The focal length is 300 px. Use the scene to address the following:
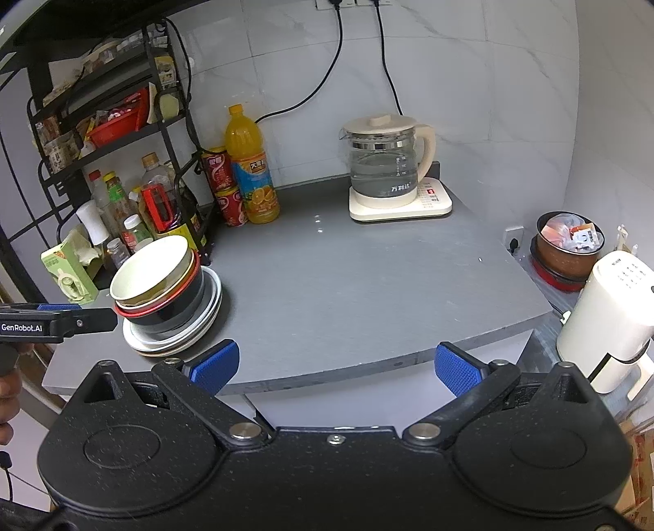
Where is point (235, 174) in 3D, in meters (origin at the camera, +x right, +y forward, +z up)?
(-0.222, 0.626, 0.212)

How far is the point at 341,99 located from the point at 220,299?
1.659ft

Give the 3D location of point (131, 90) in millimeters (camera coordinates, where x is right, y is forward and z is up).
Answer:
(-469, 488, 413)

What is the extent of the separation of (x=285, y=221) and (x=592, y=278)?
0.676 m

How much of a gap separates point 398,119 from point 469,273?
338mm

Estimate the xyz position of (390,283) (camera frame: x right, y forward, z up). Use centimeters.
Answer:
(8.8, 48.1, -2.2)

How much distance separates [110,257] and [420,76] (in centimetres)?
85.1

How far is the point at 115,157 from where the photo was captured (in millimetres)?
596

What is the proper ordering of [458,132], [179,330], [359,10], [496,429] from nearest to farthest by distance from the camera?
[496,429] → [179,330] → [359,10] → [458,132]

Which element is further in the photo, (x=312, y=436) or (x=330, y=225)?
(x=330, y=225)

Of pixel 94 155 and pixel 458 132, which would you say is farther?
pixel 458 132

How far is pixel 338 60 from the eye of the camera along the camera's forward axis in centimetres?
56.2

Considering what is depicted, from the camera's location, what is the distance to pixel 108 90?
18.13 inches

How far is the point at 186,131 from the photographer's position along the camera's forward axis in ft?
1.976

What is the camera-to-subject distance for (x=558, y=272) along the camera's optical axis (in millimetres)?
678

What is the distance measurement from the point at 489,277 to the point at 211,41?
28.97 inches

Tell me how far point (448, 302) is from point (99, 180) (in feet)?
2.699

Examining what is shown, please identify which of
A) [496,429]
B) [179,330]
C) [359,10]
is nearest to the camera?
[496,429]

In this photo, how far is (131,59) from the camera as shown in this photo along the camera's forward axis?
1.257 ft

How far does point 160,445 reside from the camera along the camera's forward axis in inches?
1.80

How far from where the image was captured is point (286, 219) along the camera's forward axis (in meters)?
0.697

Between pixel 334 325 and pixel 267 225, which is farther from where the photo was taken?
pixel 267 225

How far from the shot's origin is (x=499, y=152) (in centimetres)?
73.6
